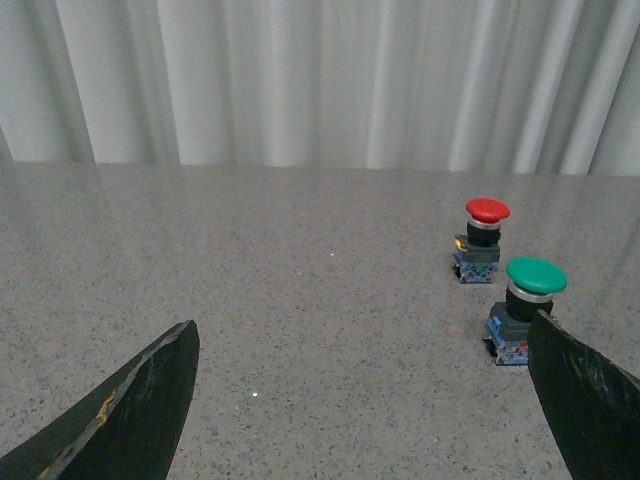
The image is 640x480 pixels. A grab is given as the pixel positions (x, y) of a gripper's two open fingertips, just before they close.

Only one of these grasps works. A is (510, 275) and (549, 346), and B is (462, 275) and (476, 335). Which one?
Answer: A

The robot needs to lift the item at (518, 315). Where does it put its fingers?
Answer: [[482, 292], [572, 321]]

